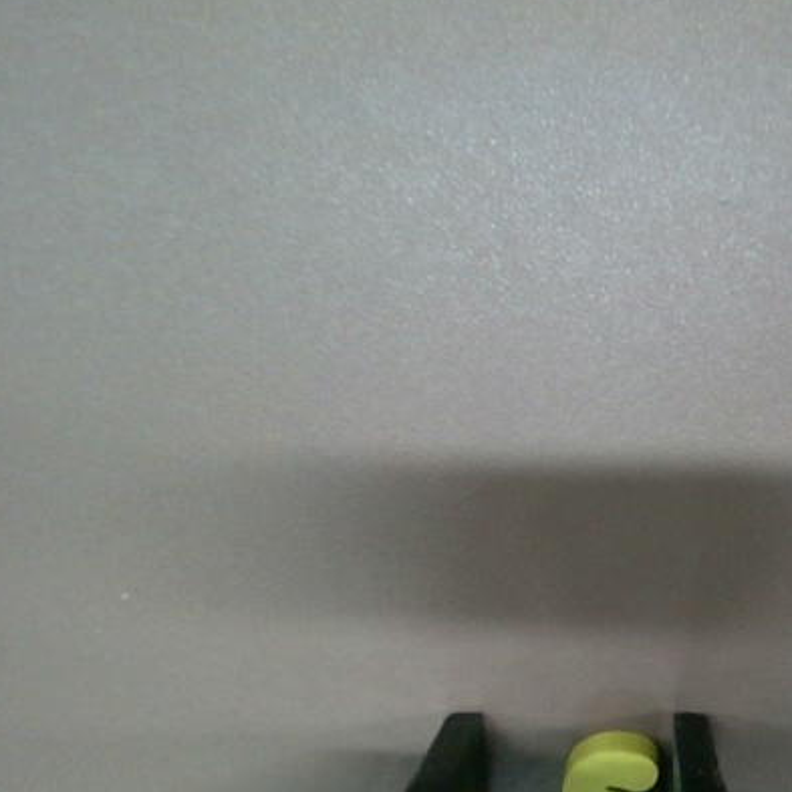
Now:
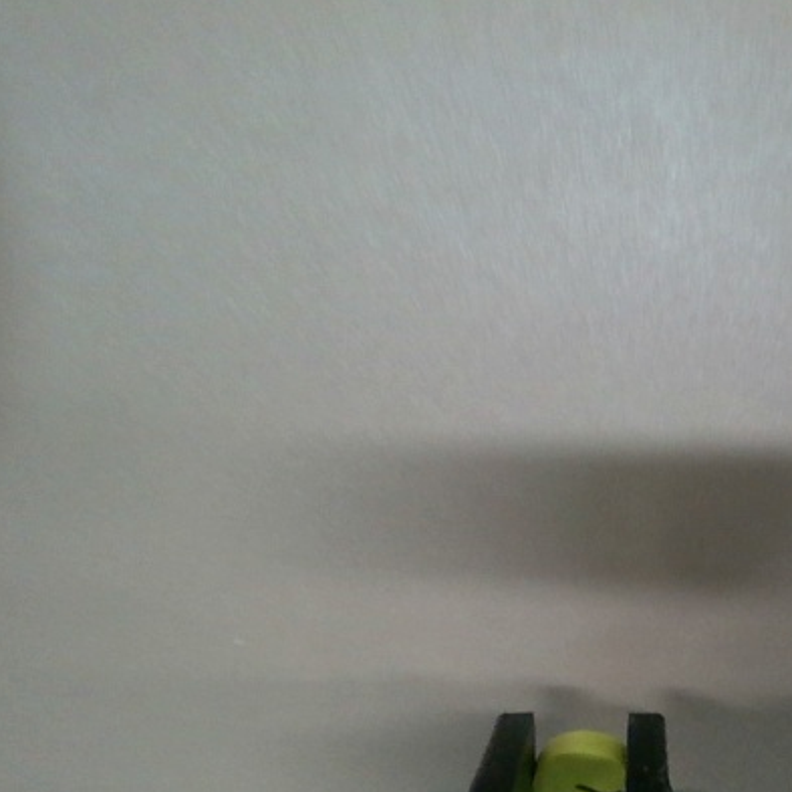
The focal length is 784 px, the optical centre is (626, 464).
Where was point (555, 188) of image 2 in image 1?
[516, 42]
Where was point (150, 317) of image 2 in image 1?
[11, 191]
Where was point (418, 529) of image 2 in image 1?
[349, 454]
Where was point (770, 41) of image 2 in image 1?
out of view
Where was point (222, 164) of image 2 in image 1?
[104, 0]
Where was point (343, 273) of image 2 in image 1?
[259, 140]
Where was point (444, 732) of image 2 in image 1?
[381, 702]
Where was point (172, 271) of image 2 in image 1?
[40, 133]
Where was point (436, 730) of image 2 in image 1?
[371, 700]
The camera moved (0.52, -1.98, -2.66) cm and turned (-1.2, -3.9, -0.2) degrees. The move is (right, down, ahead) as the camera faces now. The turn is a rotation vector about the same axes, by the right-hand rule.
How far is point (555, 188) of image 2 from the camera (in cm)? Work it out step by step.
In image 1: (516, 42)
Lens distortion: small
Corrected for the turn = (516, 42) rotated by (1.2, 3.9, 0.2) degrees = (571, 23)
Disparity in y = 23 - 188 = -165 px
Pixels from centre = 23 - 464 = -441 px
Depth = (focal length * move down - pixels from centre * move ahead) / disparity = (784 * (-1.98) - (-441) * (-2.66)) / (-165) = (-1552.32 - 1173.06) / (-165) = -2725.38 / (-165) = 16.5 cm
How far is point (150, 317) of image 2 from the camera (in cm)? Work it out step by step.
In image 1: (11, 191)
Lens distortion: small
Corrected for the turn = (11, 191) rotated by (1.2, 3.9, 0.2) degrees = (90, 184)
Disparity in y = 184 - 317 = -133 px
Pixels from centre = 184 - 464 = -280 px
Depth = (focal length * move down - pixels from centre * move ahead) / disparity = (784 * (-1.98) - (-280) * (-2.66)) / (-133) = (-1552.32 - 744.8) / (-133) = -2297.12 / (-133) = 17.3 cm
